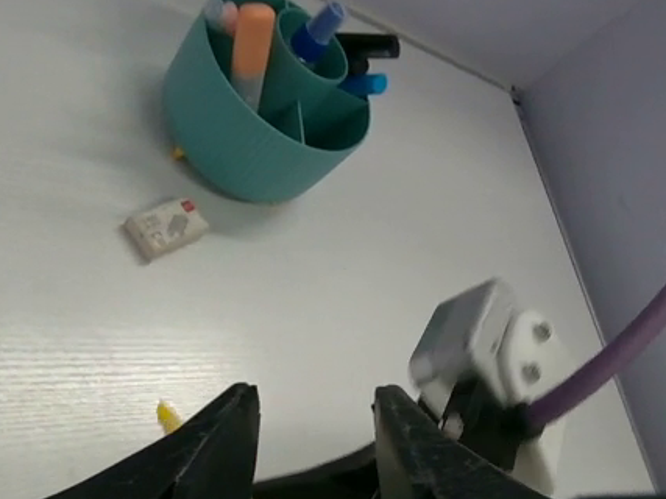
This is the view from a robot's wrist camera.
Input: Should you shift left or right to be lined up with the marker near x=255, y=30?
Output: Left
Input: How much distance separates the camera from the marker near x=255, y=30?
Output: ~376 mm
